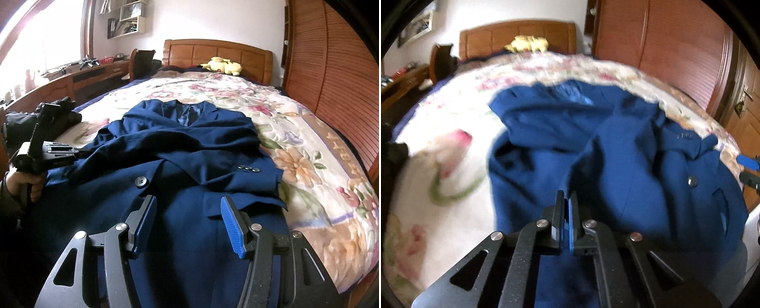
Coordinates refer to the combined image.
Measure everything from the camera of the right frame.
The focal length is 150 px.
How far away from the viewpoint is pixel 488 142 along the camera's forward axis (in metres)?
0.217

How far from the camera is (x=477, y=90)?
42.2cm

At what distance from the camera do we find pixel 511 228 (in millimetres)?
116

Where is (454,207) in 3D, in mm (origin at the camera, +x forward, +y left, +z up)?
(129, 133, -56)

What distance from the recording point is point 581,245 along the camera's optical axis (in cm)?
6.5

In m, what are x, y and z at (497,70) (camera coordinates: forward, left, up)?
(0.707, 0.424, 0.551)

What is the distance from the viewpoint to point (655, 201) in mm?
121

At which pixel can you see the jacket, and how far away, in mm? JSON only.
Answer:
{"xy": [618, 154], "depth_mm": 163}

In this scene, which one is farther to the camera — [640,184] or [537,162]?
[537,162]

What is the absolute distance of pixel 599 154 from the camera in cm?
17.4

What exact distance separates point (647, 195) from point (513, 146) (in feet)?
0.583

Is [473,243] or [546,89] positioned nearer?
[473,243]

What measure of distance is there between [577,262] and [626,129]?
0.549ft

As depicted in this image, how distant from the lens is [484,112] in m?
0.292

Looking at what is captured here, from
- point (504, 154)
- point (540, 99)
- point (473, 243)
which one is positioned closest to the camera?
point (473, 243)

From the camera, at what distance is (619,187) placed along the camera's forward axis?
0.145 m

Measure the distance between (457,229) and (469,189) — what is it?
5.7 cm

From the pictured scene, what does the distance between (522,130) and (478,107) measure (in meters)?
0.221
